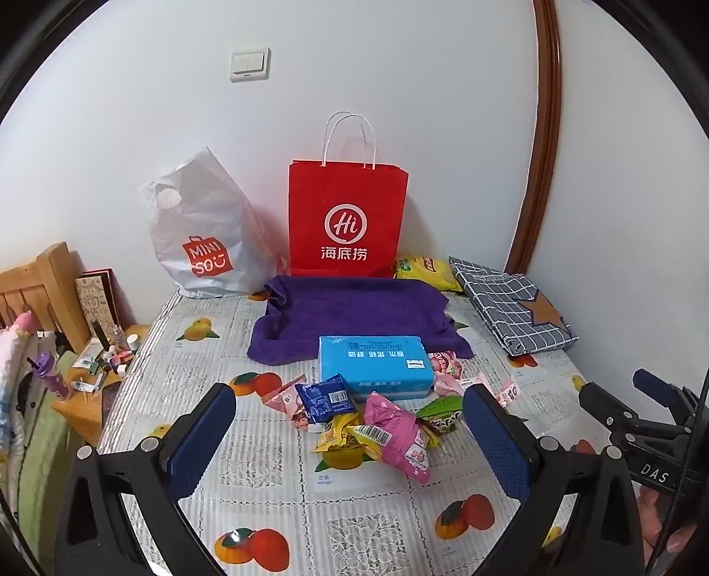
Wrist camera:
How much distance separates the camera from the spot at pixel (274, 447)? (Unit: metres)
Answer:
0.302 metres
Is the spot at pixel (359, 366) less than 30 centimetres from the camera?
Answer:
no
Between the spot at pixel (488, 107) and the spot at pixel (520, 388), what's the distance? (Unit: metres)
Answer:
0.688 metres
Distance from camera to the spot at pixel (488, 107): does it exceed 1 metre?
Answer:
no
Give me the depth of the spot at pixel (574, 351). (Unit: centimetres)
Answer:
53.8 centimetres
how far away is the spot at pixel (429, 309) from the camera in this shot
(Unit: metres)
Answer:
0.545 metres
